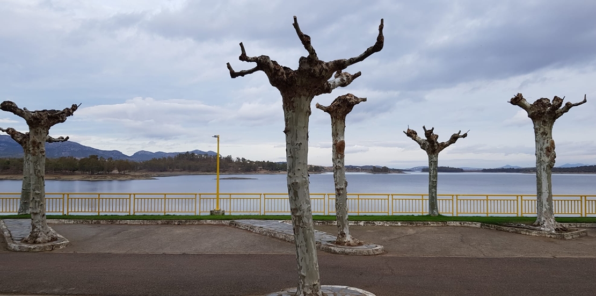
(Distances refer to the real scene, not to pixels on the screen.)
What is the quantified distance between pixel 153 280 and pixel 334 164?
18.8 ft

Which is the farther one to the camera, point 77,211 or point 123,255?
point 77,211

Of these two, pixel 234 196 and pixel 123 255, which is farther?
pixel 234 196

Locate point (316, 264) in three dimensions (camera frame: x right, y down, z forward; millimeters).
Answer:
(275, 1719, 6016)

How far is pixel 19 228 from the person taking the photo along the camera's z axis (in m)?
14.3

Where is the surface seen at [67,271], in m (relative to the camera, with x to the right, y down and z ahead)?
(-4.77, 2.56, 8.42)

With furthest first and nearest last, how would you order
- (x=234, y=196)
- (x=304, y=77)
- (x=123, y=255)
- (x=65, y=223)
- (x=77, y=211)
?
(x=234, y=196), (x=77, y=211), (x=65, y=223), (x=123, y=255), (x=304, y=77)

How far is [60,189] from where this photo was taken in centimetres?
6188

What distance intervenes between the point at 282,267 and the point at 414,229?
7510 mm

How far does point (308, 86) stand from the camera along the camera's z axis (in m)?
5.91

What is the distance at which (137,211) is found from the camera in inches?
840

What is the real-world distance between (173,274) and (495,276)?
6402mm

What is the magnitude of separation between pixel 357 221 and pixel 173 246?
7285 millimetres

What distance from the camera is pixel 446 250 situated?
36.2ft

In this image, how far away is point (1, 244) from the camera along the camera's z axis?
38.9 ft

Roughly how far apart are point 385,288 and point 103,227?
39.8 ft

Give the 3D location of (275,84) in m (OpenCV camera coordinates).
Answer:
(-0.33, -0.92, 5.90)

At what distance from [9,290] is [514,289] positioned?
880cm

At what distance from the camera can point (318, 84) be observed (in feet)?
19.4

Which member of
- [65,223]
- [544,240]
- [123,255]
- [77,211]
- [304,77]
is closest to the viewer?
[304,77]

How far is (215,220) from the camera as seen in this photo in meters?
16.2

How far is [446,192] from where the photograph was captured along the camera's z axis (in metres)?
58.2

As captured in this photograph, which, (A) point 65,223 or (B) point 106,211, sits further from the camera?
(B) point 106,211
